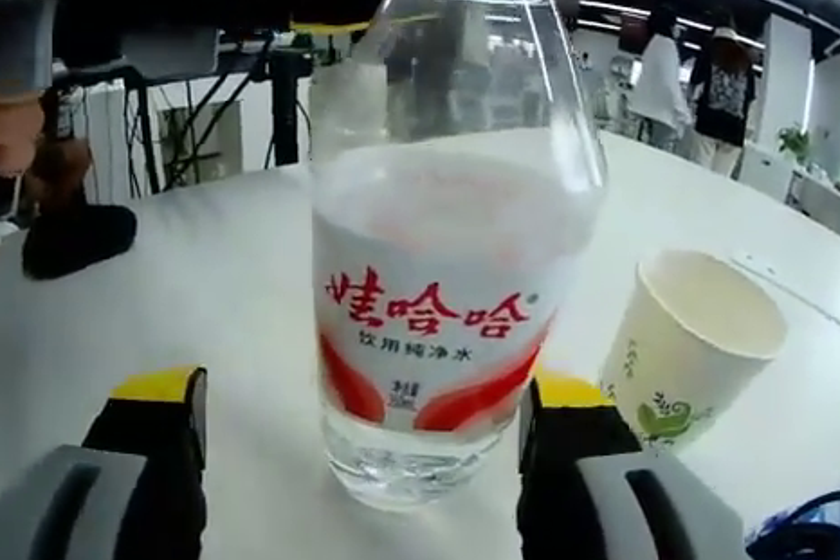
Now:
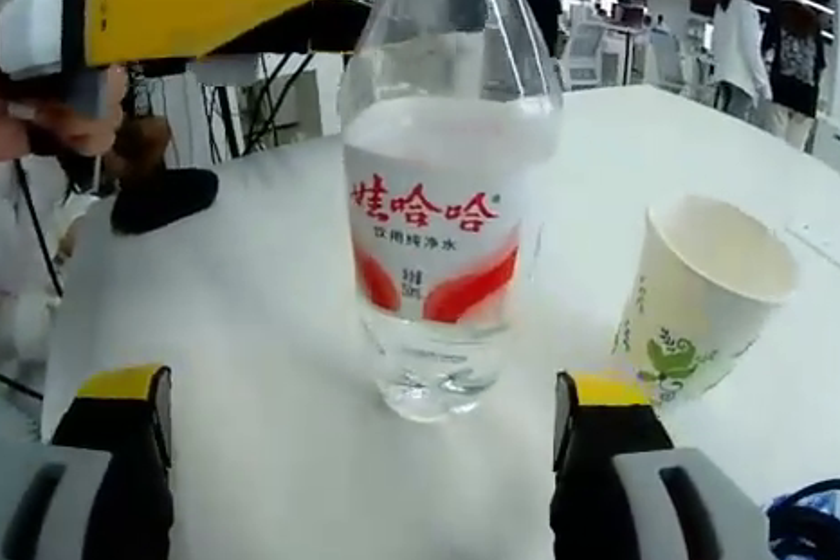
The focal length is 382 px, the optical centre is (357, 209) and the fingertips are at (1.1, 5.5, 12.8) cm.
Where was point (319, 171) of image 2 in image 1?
[247, 217]
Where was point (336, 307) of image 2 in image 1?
[282, 382]
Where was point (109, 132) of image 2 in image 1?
[29, 143]
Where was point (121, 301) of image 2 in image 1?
[38, 360]
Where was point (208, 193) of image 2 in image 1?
[126, 235]
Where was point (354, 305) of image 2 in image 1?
[313, 396]
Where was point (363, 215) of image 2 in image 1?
[344, 317]
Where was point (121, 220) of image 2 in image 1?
[32, 261]
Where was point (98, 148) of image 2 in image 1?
[16, 164]
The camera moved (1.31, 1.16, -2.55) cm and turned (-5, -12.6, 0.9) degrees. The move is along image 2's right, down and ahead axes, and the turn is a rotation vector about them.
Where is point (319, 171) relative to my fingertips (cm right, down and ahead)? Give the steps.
Match in image 1: (247, 217)
Lens distortion: too large to triangulate
Depth ≈ 34.6 cm
Right of the camera = (x − centre x) × depth ÷ focal length = (319 − 357) × 34.6 ÷ 382 = -3.4 cm
Down from the camera = (y − centre y) × depth ÷ focal length = (171 − 209) × 34.6 ÷ 382 = -3.4 cm
From the fingertips = (right, down, depth) − fingertips = (-3.4, -3.4, 34.6) − (1.1, 5.5, 12.8) = (-4.5, -8.9, 21.8) cm
Is that point where the fingertips would close? no
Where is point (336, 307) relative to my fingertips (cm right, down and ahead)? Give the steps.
Match in image 1: (282, 382)
Lens distortion: too large to triangulate
Depth ≈ 19.4 cm
Right of the camera = (x − centre x) × depth ÷ focal length = (336 − 357) × 19.4 ÷ 382 = -1.1 cm
Down from the camera = (y − centre y) × depth ÷ focal length = (307 − 209) × 19.4 ÷ 382 = 5.0 cm
From the fingertips = (right, down, depth) − fingertips = (-1.1, 5.0, 19.4) − (1.1, 5.5, 12.8) = (-2.2, -0.5, 6.6) cm
Is that point where the fingertips would close? no
